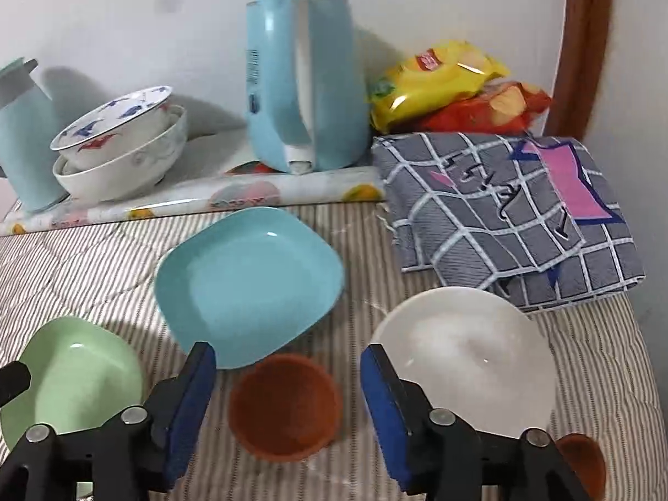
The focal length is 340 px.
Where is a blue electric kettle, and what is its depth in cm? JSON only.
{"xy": [286, 124], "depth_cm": 27.6}
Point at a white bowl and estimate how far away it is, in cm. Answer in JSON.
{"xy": [136, 171], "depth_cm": 34.3}
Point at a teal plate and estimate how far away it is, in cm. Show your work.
Position in the image: (252, 280)
Endpoints: (171, 332), (322, 239)
Apparent size = √((322 - 171)² + (332 - 239)²) = 177 px
Real size ≈ 14.2 cm
Depth = focal length × real size / apparent size = 340 × 14.2 / 177 = 27.3 cm
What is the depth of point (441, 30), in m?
0.348
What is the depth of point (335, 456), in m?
0.197
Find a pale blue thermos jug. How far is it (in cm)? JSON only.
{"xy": [22, 121], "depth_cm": 33.8}
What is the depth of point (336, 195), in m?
0.330
